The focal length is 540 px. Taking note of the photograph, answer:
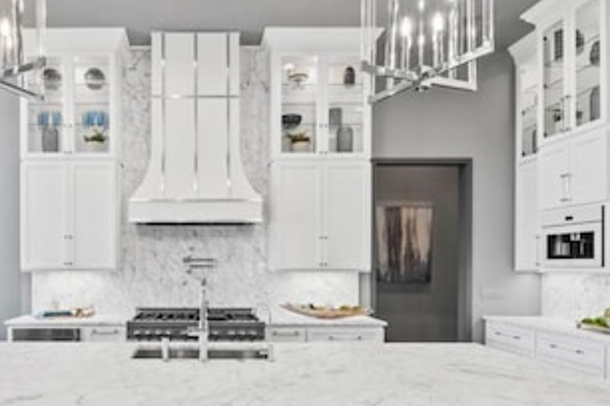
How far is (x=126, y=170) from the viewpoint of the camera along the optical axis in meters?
4.66

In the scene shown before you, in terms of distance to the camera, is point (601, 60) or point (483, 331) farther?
point (483, 331)

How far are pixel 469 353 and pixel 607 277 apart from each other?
2599 millimetres

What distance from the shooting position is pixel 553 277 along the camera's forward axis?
5.29 m

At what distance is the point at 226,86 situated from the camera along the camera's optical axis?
4663 millimetres

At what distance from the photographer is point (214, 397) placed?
1617 millimetres

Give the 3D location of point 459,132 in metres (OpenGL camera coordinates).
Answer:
(1.33, 0.60, -5.45)

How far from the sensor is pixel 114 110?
14.6ft

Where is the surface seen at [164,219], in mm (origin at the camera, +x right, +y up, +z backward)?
(-1164, -142, -4310)

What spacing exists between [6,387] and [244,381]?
0.81m

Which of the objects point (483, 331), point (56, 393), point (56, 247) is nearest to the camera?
point (56, 393)

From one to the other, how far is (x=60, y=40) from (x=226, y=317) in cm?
268

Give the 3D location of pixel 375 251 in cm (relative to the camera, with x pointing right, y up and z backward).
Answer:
(61, -48, -529)

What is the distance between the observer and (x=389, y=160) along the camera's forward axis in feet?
17.4

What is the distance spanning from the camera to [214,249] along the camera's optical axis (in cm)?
478

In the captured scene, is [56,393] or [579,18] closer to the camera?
[56,393]

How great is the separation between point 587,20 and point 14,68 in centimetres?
405

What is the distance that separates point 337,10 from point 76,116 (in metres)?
2.28

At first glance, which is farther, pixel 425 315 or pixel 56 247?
pixel 425 315

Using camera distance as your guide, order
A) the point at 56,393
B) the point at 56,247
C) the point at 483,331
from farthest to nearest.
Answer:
the point at 483,331 → the point at 56,247 → the point at 56,393

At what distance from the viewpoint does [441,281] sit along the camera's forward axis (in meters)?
5.41

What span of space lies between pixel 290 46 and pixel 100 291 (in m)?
2.66

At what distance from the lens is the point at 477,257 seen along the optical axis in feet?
17.5
